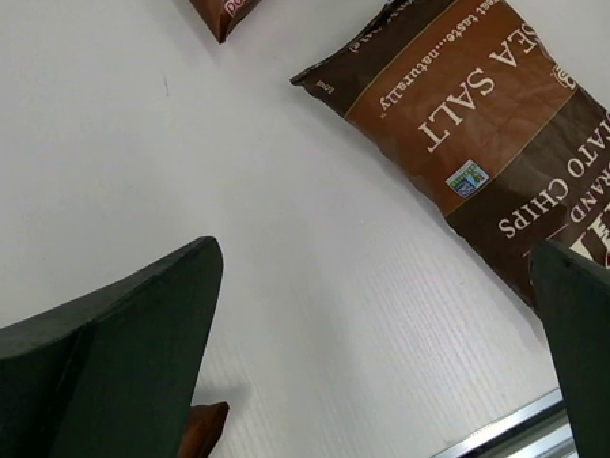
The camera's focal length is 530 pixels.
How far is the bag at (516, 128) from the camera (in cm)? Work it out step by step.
True span ≈ 12.4 cm
Edge pixels: (439, 207), (569, 76)
Span in the image = √((569 - 439)² + (207 - 76)²) = 185 px
Depth = focal length · true span / span in the image = 530 · 12.4 / 185 = 35.5 cm
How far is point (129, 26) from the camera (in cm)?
40.0
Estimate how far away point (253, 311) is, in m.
0.362
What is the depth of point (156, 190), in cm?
37.4
